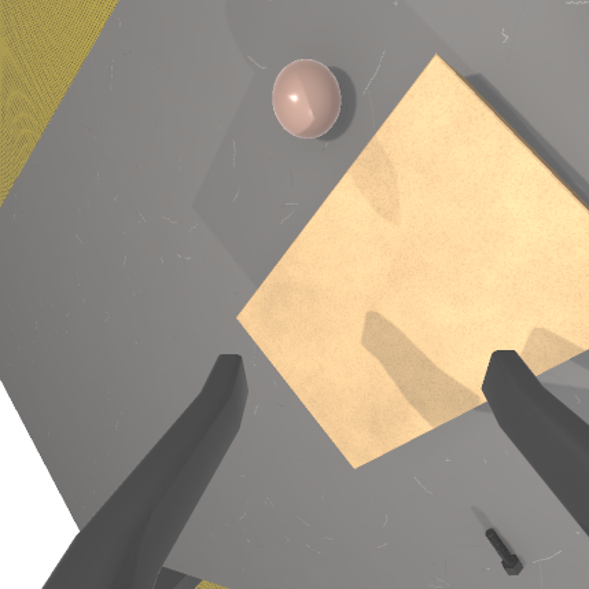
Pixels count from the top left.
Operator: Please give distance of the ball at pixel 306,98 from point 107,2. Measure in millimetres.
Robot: 1746
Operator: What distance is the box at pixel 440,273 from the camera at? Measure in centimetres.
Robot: 18.6
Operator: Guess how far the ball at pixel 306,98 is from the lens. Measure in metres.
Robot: 0.221
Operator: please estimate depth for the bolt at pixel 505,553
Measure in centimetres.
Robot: 24.9
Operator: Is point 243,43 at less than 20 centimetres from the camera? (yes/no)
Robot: No
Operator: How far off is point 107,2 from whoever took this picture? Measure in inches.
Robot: 59.4
